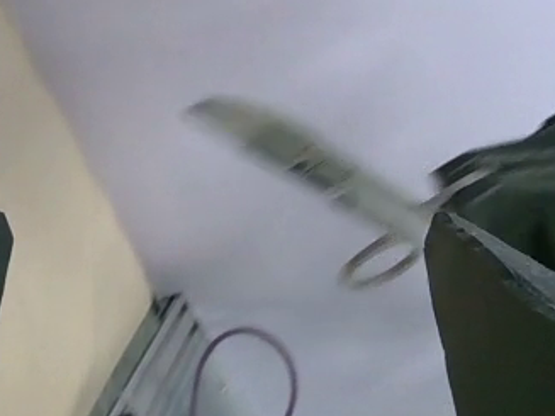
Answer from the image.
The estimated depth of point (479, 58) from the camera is 0.717 meters.
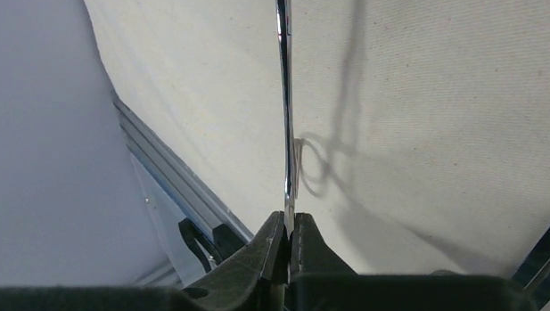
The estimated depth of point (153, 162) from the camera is 0.399 meters.
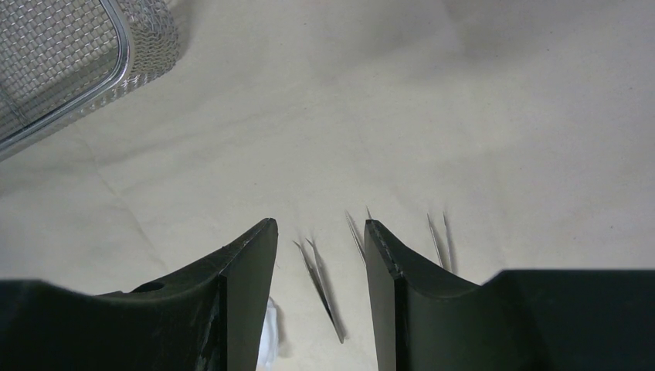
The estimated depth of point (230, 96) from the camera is 0.242 meters.
